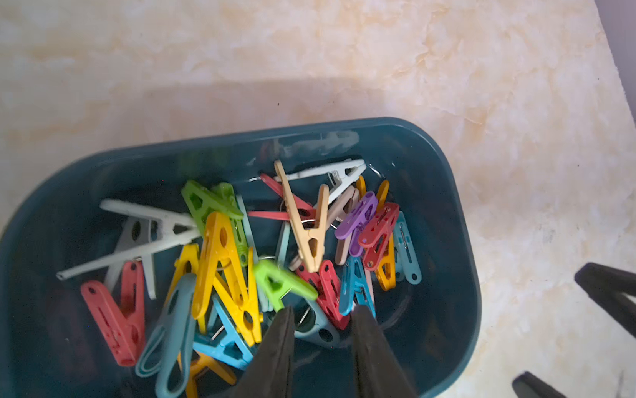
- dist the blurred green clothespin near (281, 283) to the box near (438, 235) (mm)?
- Around 128 millimetres
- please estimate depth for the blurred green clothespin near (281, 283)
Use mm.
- Around 181 millimetres
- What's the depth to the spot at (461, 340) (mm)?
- Around 183 millimetres
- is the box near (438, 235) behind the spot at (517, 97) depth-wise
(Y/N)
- N
